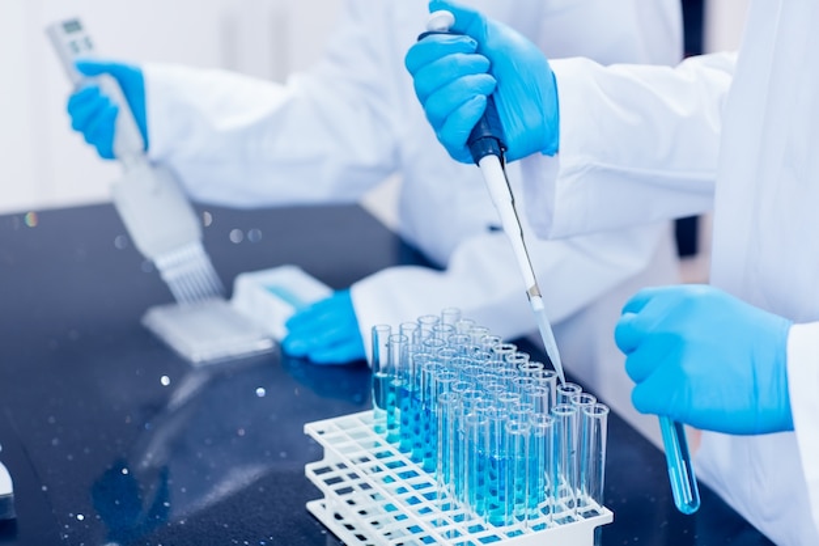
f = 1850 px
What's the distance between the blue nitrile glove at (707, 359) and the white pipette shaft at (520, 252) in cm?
roughly 14.8 centimetres
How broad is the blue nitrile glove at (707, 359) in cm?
roughly 8.5 centimetres
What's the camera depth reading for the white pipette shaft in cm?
roughly 122.1 centimetres
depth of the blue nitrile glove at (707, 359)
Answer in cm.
roughly 115.3 centimetres
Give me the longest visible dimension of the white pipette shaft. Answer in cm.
roughly 15.9 centimetres
